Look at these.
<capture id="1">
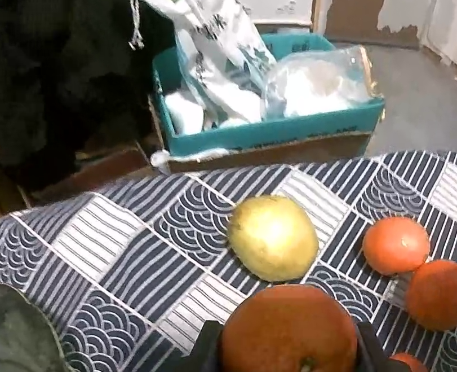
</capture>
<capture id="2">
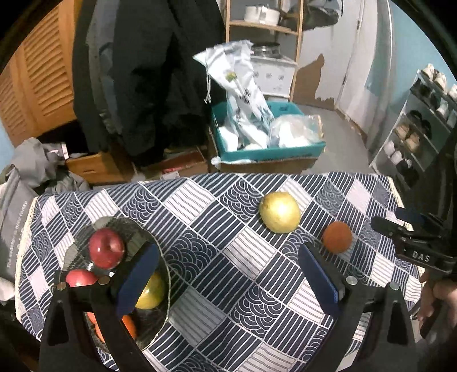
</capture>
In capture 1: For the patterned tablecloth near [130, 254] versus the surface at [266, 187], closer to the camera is the patterned tablecloth near [130, 254].
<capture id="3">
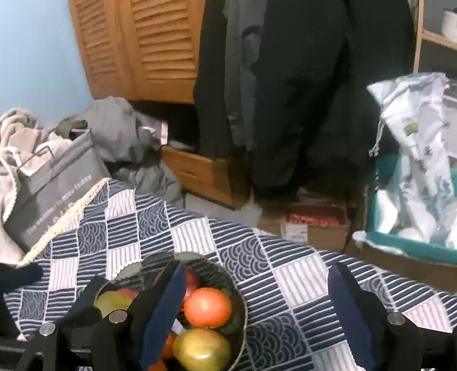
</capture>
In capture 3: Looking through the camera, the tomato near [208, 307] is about 30.1 centimeters away.
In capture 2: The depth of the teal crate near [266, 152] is 47.1 centimeters.
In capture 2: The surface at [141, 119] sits 42.7 centimeters from the camera.
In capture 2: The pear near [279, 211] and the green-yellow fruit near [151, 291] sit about 22.7 centimeters from each other.
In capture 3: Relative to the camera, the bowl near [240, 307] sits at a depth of 30.9 centimeters.
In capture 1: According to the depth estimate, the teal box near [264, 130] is 48.6 centimeters from the camera.
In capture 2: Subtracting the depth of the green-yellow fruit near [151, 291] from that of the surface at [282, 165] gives 34.0 centimeters.
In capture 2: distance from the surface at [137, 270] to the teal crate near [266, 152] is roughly 45.1 centimeters
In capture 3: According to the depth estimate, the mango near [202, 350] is 25.4 centimeters from the camera.
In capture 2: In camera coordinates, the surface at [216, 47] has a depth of 33.4 centimeters.
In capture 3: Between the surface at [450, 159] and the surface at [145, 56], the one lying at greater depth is the surface at [145, 56].
